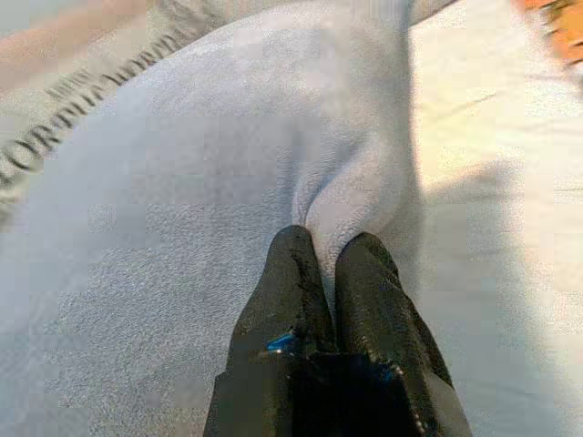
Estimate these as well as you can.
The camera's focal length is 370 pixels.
How distant is the point at (333, 305) from the point at (414, 335) in millimeters? Answer: 18
Between the point at (499, 139) and the point at (118, 367), how far is it in millimeters? Answer: 454
Can you see whether the point at (414, 335) or the point at (158, 243) is farther from the camera? Answer: point at (158, 243)
In this image, which is closer: the point at (333, 305) or the point at (118, 367)? Answer: point at (333, 305)
Of the point at (295, 176) and the point at (499, 139), which has the smaller depth? Answer: point at (295, 176)
From the camera, how far is the point at (327, 162) in millimeters? Answer: 112
Measure how far the point at (158, 243) and the point at (327, 162) are from each other. [millimeters] Answer: 58
